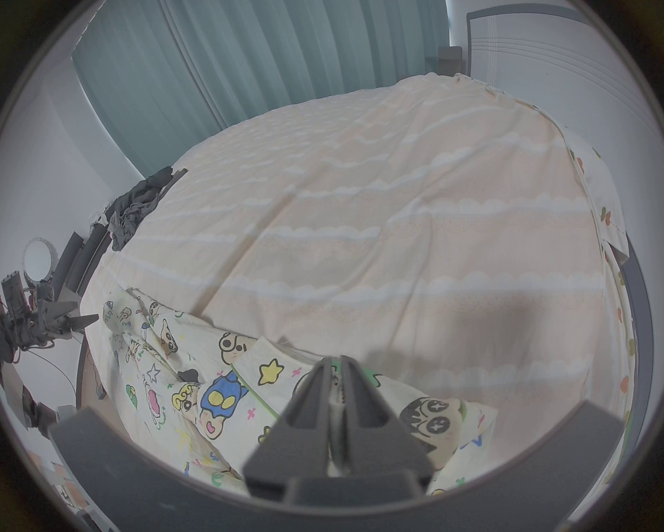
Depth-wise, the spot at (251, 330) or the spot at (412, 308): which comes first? the spot at (412, 308)
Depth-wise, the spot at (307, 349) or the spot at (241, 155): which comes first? the spot at (307, 349)
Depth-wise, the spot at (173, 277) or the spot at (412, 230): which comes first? the spot at (412, 230)
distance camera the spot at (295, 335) 0.148m
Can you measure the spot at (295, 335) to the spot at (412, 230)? 0.142m
